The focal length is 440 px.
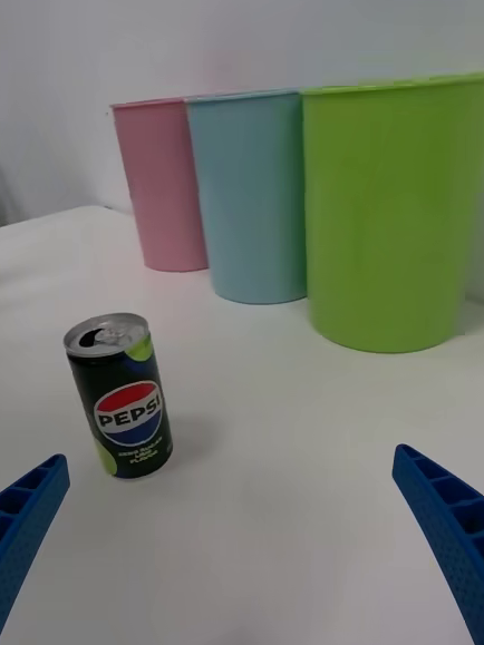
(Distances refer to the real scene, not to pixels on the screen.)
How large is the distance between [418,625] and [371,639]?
0.079ft

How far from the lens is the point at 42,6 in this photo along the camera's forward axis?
89.5cm

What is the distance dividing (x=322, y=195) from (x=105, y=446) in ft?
0.885

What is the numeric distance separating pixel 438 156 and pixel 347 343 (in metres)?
0.178

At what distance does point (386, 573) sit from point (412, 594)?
15mm

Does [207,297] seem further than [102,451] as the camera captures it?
Yes

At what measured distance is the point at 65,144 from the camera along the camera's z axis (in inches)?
41.65

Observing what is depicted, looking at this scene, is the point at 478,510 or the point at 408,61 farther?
the point at 408,61

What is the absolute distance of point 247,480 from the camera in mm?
288

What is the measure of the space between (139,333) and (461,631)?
0.731 ft

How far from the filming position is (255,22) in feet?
1.853

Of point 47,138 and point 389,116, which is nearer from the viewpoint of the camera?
point 389,116

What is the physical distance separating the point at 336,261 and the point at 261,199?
0.116 metres

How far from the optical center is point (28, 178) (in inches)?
51.27

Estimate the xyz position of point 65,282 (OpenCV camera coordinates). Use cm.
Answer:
(-25.9, -5.9, 63.6)

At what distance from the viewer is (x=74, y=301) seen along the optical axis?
22.49 inches

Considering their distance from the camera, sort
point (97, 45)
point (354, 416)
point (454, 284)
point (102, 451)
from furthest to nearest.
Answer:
1. point (97, 45)
2. point (454, 284)
3. point (354, 416)
4. point (102, 451)

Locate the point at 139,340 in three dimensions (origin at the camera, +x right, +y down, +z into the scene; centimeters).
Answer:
(-6.0, 1.1, 25.8)

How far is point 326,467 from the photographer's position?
0.295 metres

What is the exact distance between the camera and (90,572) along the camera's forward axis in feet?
0.774

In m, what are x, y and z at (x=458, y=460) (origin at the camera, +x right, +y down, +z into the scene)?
(0.145, 0.093, 0.292)

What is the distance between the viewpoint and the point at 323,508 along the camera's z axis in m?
0.265

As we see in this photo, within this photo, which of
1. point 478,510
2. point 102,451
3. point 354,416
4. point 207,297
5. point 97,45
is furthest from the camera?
point 97,45
